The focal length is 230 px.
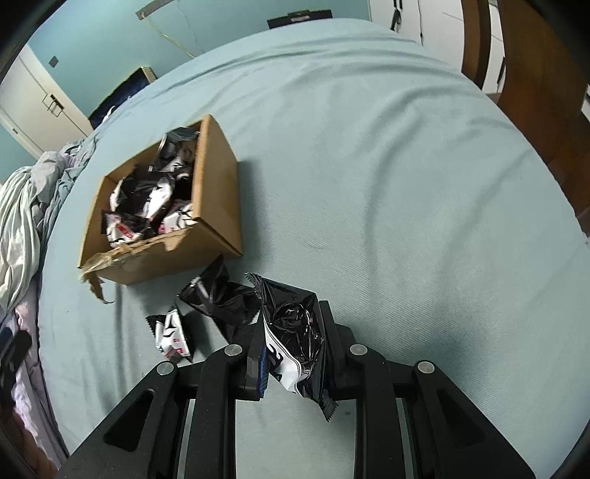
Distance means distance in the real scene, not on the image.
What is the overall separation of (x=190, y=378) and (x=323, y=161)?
21.7cm

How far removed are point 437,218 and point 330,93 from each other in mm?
225

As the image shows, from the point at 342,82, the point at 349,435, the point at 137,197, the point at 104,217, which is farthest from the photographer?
the point at 342,82

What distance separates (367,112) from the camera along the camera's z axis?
0.770 feet

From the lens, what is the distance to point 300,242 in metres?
0.195

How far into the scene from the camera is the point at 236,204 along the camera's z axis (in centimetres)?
21.6

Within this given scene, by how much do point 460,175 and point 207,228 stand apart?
0.793ft

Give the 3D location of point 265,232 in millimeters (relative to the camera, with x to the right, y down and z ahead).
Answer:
(-27, -16, 206)

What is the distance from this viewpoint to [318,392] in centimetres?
7.4

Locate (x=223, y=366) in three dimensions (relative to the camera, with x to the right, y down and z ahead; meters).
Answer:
(-0.024, 0.040, 0.068)

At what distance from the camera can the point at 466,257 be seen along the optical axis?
155 mm

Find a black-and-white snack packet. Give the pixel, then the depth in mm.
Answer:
(295, 331), 87 mm

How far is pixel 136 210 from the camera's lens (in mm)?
189

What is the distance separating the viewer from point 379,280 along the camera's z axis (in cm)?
16.9

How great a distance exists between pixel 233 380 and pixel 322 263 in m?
0.130

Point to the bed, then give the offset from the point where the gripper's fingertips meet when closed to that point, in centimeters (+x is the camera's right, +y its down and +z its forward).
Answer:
[387, 177], offset (8.8, -10.6, 6.9)

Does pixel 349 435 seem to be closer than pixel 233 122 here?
Yes

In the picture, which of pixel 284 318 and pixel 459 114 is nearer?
pixel 284 318

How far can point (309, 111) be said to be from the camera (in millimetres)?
255
